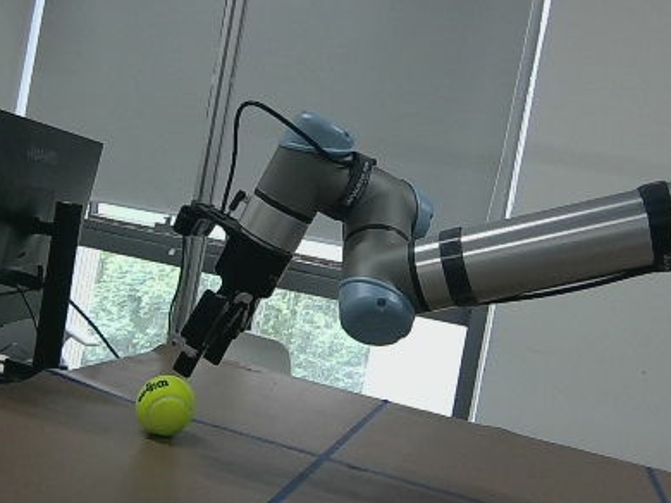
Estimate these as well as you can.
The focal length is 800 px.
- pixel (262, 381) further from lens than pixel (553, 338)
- nope
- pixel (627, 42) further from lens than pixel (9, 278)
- yep
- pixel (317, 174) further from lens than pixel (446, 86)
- nope
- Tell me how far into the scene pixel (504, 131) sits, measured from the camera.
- 2.44 m
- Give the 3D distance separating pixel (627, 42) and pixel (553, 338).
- 0.87 m
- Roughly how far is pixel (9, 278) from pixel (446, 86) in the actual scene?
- 1.65 m
